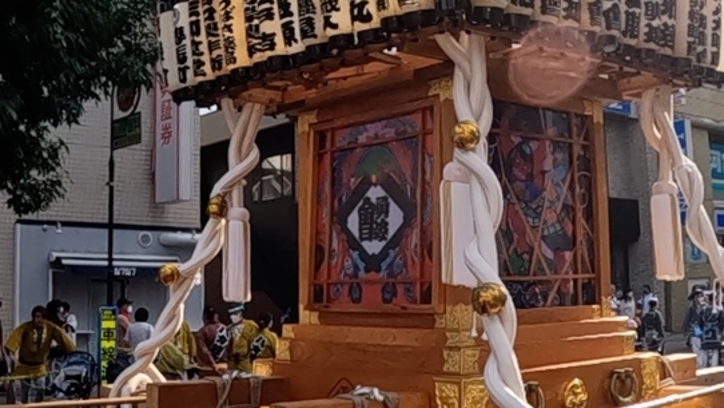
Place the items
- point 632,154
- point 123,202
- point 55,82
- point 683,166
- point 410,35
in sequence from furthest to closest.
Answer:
point 632,154, point 123,202, point 55,82, point 683,166, point 410,35

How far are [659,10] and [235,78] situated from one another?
6.07ft

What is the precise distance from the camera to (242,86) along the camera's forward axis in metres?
4.19

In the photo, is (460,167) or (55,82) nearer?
(460,167)

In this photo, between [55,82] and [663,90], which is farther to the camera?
[55,82]

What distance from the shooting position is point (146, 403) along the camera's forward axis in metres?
3.96

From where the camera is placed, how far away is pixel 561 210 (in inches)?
176

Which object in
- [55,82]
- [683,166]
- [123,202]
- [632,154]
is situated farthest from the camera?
[632,154]

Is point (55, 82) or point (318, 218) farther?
point (55, 82)

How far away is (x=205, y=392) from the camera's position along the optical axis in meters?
4.02

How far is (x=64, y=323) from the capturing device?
1534 cm

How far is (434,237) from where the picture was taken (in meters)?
3.91

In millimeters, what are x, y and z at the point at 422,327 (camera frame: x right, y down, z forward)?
(234, 487, 3894)

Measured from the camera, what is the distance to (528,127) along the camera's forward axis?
429 centimetres

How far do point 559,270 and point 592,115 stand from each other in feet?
2.62

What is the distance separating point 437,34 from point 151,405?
1.90 metres

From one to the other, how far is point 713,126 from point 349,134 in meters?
28.3

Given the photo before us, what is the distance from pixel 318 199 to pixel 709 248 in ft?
5.51

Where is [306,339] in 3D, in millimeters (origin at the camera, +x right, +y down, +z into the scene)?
(-256, 604, 4331)

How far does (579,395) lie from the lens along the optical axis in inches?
156

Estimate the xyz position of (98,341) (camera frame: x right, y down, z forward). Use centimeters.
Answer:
(-490, 256, 1745)

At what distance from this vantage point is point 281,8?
12.8 feet

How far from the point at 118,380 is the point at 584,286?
2130 millimetres
